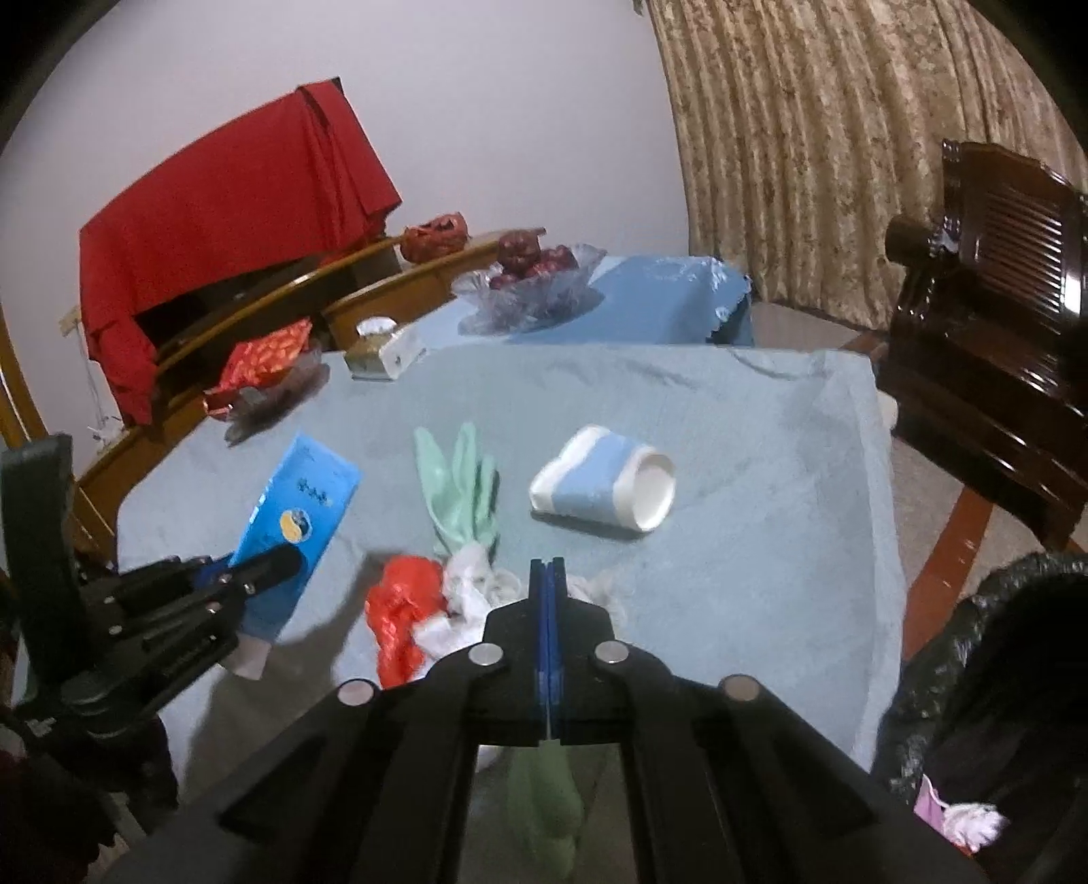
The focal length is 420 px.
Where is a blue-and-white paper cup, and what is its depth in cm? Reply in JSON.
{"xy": [602, 487], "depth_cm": 24.1}
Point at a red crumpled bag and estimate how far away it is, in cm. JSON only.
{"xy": [402, 613], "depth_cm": 20.1}
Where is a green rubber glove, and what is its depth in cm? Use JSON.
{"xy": [545, 803], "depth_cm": 14.0}
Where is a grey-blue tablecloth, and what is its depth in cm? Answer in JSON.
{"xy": [749, 477], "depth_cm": 26.9}
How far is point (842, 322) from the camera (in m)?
1.554
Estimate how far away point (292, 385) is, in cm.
60.8
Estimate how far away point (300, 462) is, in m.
0.196
